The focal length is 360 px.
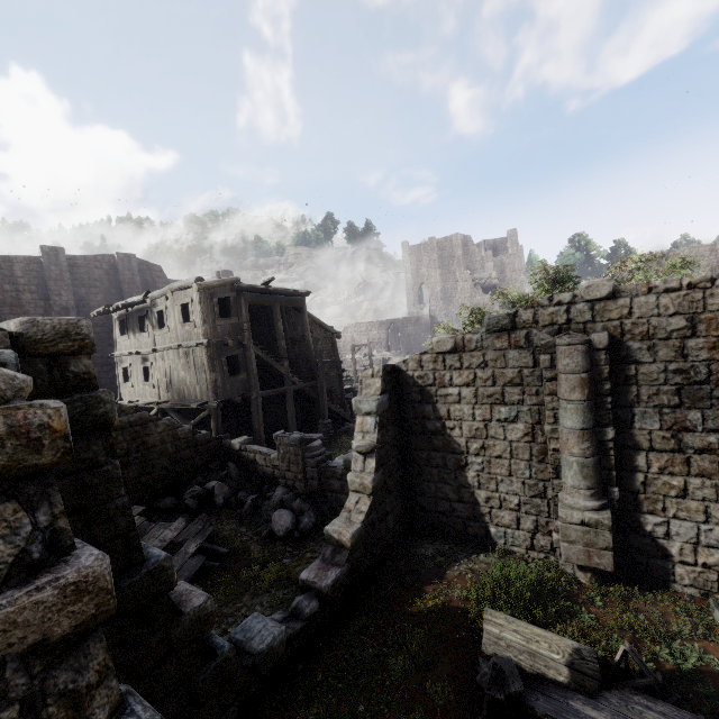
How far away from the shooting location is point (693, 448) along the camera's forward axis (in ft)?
24.0

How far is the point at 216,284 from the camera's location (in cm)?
1706

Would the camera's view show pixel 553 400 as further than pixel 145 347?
No

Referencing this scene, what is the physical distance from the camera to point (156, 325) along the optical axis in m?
18.7

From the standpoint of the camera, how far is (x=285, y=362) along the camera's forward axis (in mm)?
20156

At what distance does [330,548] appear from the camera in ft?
28.2

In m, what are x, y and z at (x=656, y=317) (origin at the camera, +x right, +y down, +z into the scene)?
(6.12, -0.87, 7.41)

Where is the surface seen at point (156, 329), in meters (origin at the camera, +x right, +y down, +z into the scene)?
(-10.56, -1.55, 18.72)

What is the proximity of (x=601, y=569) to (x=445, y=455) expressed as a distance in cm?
415

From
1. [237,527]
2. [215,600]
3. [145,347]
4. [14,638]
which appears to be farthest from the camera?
[145,347]

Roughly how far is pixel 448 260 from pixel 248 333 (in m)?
54.3

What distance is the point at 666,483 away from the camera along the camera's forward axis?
7617 mm

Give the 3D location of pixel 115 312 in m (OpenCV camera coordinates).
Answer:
(-14.50, -2.77, 21.33)

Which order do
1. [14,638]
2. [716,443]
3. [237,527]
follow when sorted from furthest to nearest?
[237,527] → [716,443] → [14,638]

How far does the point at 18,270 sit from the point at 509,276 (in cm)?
6277

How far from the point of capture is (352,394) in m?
34.2

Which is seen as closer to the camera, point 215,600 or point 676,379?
point 676,379

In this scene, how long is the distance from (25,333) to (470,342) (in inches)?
341

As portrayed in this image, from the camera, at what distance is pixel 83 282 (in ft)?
84.6

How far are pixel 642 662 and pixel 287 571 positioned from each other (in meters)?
7.54

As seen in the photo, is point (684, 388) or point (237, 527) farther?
point (237, 527)

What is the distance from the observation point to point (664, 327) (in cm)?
736

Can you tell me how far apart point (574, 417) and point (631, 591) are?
12.8ft
